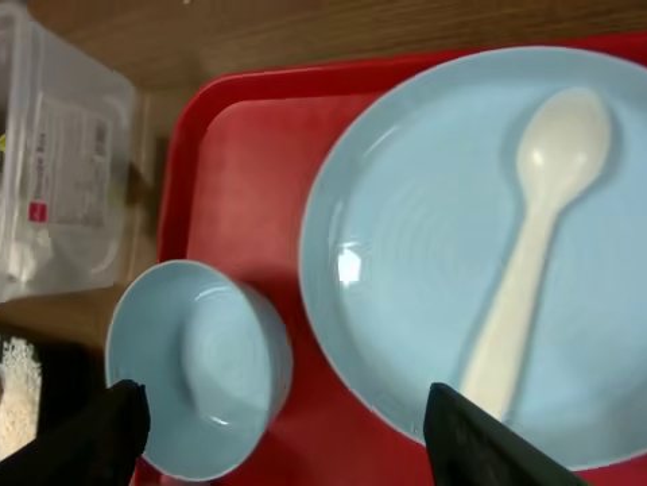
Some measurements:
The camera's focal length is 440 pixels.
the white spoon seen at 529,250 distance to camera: 20.8 cm
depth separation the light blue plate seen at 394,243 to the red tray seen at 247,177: 4.3 cm
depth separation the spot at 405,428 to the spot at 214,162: 7.9 cm
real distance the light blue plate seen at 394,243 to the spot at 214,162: 13.5 cm
